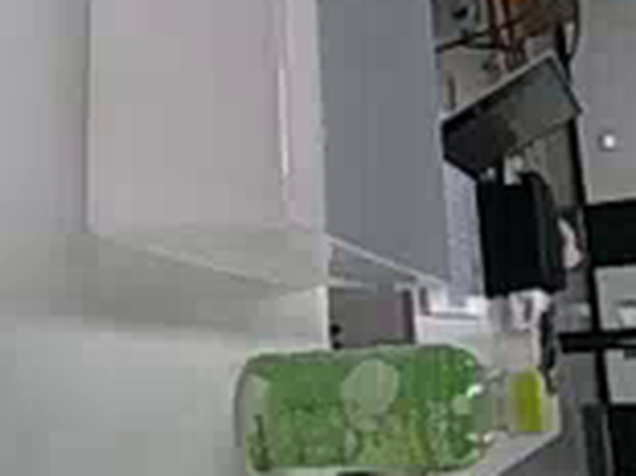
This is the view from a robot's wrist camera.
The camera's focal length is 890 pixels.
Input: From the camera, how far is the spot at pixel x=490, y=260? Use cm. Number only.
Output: 156.3
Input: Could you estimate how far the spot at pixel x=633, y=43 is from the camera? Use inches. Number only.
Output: 282.1
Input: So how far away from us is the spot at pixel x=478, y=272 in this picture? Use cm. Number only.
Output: 152.0
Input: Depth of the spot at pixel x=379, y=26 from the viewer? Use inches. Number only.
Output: 24.3
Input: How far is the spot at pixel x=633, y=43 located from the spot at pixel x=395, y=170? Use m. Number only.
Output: 7.226
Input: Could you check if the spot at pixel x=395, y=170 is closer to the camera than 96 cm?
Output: Yes.
